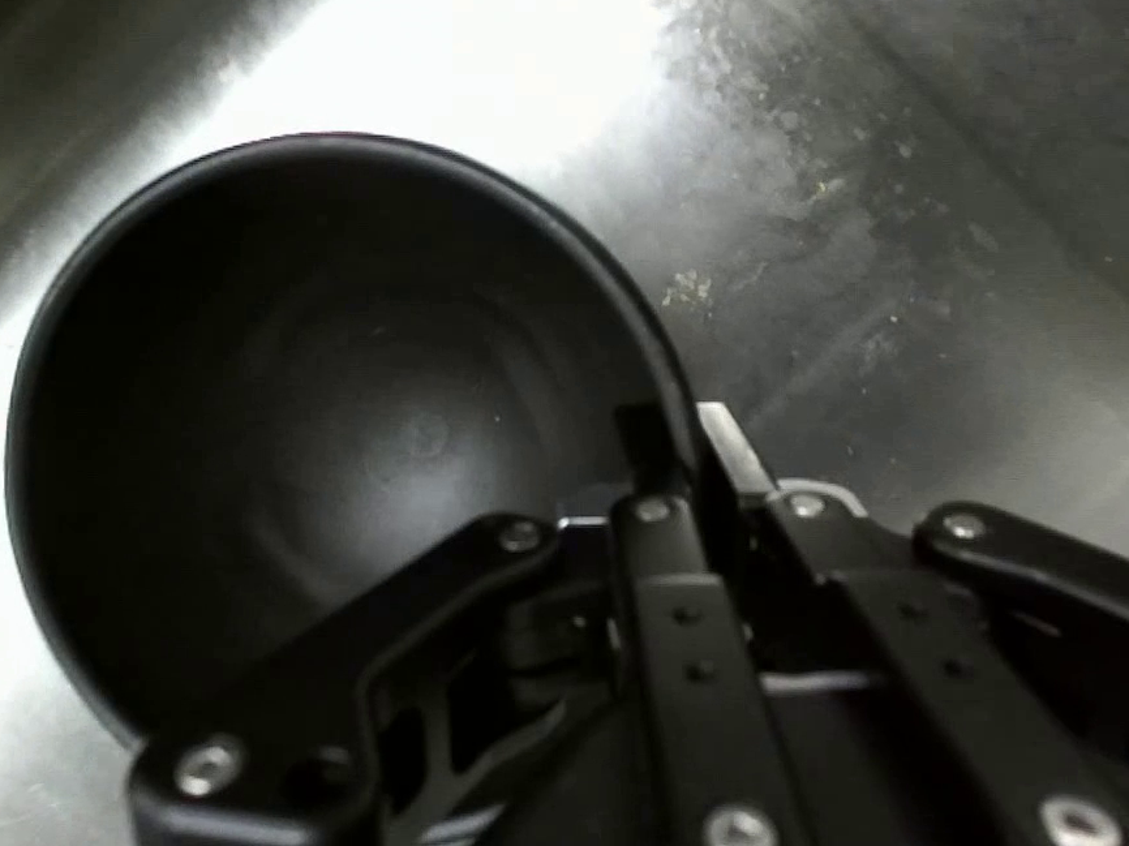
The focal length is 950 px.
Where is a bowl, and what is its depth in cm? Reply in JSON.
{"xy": [312, 429], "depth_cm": 20.5}
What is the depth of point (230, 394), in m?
0.20
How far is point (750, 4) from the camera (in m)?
0.20
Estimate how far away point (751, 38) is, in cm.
20.7
